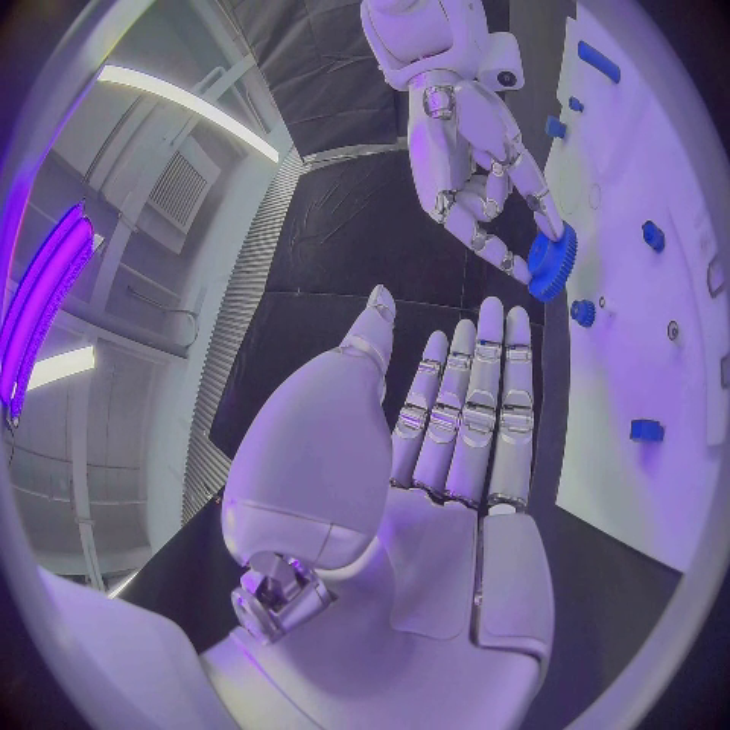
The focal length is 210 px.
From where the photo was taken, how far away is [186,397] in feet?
3.456

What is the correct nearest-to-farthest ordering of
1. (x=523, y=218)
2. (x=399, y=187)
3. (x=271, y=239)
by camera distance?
(x=523, y=218) → (x=399, y=187) → (x=271, y=239)

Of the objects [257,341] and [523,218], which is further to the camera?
[257,341]

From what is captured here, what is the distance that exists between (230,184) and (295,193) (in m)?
0.851

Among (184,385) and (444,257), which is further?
(184,385)

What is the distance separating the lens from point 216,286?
1.150 meters

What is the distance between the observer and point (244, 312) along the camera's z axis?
100.6 centimetres

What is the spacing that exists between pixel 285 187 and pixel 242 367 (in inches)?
41.56

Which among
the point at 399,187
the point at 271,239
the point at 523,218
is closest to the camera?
the point at 523,218

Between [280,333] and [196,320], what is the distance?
2.887 feet

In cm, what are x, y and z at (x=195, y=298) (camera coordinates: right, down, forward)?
(-126.9, -40.5, 116.0)

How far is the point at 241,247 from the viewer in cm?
119.0

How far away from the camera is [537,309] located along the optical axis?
20.56 inches

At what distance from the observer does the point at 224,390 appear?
911 millimetres

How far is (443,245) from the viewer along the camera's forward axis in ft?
2.258

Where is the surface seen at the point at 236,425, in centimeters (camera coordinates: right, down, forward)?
(-61.8, 21.3, 83.2)

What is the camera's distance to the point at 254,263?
1075mm

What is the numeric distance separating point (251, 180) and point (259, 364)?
4.630 feet

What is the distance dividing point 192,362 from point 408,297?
54.88 inches

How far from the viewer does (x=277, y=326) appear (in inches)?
34.74

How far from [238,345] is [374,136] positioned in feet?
4.061

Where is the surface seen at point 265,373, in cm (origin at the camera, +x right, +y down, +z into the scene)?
(-45.8, 1.9, 84.4)
